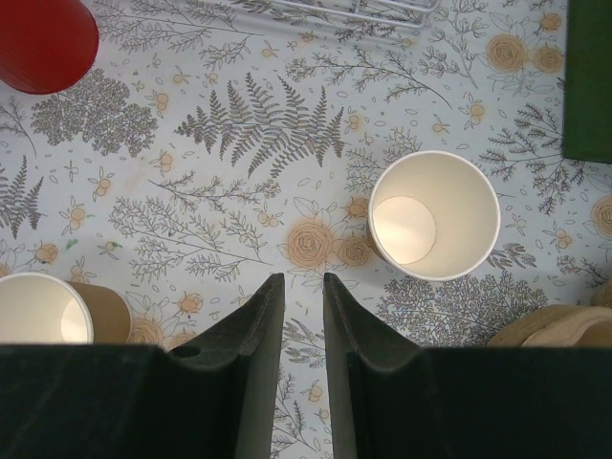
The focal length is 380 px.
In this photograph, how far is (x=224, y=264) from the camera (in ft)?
1.10

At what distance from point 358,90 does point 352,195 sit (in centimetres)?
10.2

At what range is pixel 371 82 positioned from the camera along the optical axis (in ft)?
1.17

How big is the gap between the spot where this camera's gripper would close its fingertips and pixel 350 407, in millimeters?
86

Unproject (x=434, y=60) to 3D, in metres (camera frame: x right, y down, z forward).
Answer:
(0.123, -0.166, 0.358)

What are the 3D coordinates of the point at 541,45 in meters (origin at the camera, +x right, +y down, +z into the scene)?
(0.228, -0.182, 0.360)

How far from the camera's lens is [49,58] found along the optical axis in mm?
320

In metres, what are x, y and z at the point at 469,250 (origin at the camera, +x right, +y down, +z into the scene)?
(0.116, 0.012, 0.267)

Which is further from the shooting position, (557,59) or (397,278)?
(557,59)

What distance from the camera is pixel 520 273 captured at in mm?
336

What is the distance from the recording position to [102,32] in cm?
36.1

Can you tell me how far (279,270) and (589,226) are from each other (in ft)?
0.94

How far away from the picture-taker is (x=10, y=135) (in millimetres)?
350

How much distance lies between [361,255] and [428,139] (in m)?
0.13

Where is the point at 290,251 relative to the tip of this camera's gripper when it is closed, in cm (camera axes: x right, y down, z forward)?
(-1.3, -0.4, 18.9)

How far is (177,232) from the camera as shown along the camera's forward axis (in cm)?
34.0

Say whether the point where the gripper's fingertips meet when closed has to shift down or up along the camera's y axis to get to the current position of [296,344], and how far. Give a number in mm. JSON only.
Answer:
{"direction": "down", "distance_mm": 78}

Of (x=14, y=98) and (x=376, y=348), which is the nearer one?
(x=376, y=348)

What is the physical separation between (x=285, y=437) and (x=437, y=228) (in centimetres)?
22.5

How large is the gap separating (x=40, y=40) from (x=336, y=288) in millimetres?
337

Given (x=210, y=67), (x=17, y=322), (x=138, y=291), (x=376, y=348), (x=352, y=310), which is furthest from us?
(x=210, y=67)

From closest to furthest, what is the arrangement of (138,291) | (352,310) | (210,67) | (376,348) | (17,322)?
(376,348) < (352,310) < (17,322) < (138,291) < (210,67)

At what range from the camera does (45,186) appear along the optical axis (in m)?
0.34

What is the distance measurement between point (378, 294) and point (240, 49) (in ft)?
0.87

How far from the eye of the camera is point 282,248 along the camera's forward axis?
1.110 ft

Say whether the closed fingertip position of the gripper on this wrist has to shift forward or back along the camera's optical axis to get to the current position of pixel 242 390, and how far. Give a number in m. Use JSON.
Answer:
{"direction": "back", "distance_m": 0.086}

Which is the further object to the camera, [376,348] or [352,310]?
[352,310]
